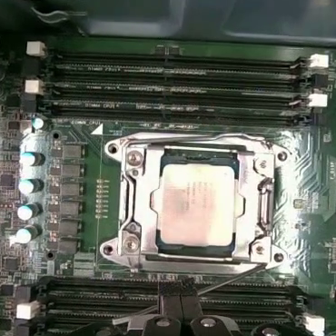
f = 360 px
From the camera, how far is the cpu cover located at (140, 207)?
Roughly 7.6 inches
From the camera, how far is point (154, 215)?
Roughly 7.6 inches
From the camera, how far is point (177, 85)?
Roughly 7.8 inches
